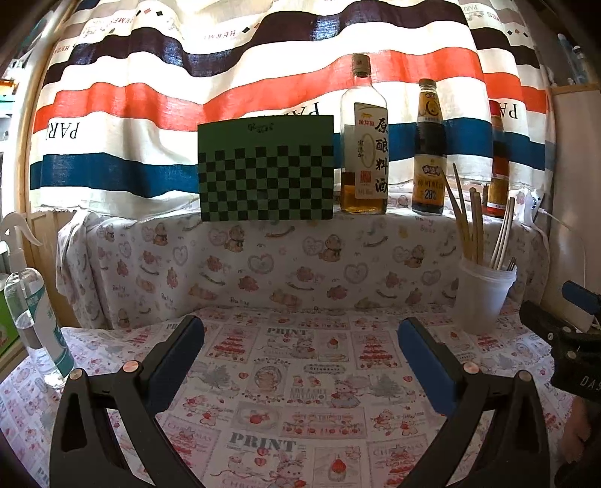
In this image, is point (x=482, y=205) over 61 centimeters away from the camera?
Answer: no
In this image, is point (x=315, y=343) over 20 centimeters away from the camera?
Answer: yes
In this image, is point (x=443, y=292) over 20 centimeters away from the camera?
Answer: yes
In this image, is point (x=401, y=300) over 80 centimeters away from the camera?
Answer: no
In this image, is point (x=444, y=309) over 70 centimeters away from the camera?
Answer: no
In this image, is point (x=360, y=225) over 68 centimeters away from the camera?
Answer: no
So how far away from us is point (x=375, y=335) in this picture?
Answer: 28.0 centimeters
